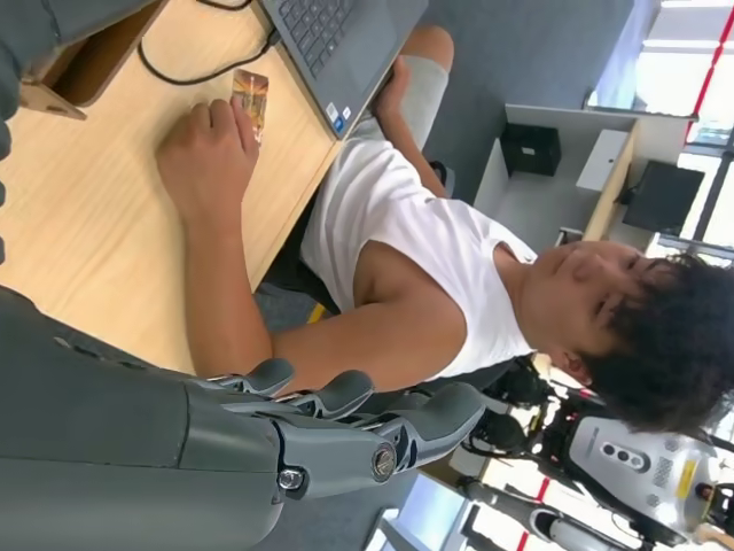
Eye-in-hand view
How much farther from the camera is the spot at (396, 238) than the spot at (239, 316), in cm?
15.1 cm
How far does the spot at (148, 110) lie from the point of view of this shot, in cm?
47.3 cm
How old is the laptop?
Can't tell from the photo.
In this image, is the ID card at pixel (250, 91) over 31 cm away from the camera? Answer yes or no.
yes
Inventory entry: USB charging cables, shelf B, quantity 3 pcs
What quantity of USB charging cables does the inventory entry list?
The entry lists 3 pcs of USB charging cables.
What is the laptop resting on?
The wooden desk.
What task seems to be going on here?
A robot and a seated person at a desk seem to be handing over or picking up a small card.
